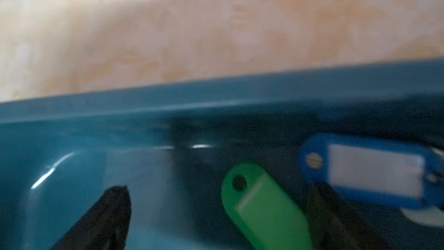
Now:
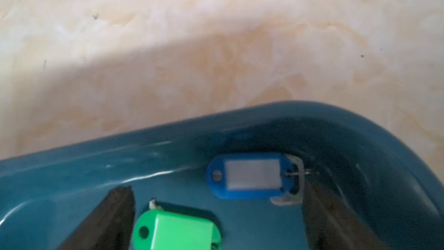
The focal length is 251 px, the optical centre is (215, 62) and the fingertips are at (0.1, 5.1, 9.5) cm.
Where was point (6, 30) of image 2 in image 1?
out of view
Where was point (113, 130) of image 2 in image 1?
[176, 82]
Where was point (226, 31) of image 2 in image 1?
out of view
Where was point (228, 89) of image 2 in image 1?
[338, 43]
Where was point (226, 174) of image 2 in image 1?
[330, 162]
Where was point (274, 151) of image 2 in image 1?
[415, 142]
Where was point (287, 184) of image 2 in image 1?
[433, 194]
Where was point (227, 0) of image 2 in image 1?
out of view
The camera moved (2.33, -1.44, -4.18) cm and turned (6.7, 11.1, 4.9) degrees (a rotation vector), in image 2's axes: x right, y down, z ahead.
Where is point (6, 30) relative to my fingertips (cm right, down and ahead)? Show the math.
Match in image 1: out of view, so can't triangulate
Depth by eye ≈ 19.6 cm
Right of the camera ≈ -16.4 cm
Down from the camera ≈ -2.3 cm
Offset = (right, down, depth) - fingertips = (-16.4, -2.3, 19.6) - (0.1, 5.1, 9.5) = (-16.5, -7.4, 10.1) cm
Between the fingers? no
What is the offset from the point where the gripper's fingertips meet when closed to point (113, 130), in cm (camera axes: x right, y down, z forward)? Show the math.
Match in image 1: (176, 82)
Lens distortion: small
Corrected for the turn = (176, 82) rotated by (-6.7, -11.1, -4.9) degrees = (126, 120)
Parallax in x = 126 - 113 = 13 px
Pixels from centre = 126 - 215 = -89 px
Depth = (focal length * move right - pixels from centre * move ahead) / parallax = (251 * 2.33 - (-89) * (-4.18)) / 13 = (584.83 - 372.02) / 13 = 212.81 / 13 = 16.4 cm
Right of the camera ≈ -6.7 cm
Down from the camera ≈ 4.2 cm
Offset = (right, down, depth) - fingertips = (-6.7, 4.2, 16.4) - (0.1, 5.1, 9.5) = (-6.8, -0.9, 6.9) cm
Between the fingers? no
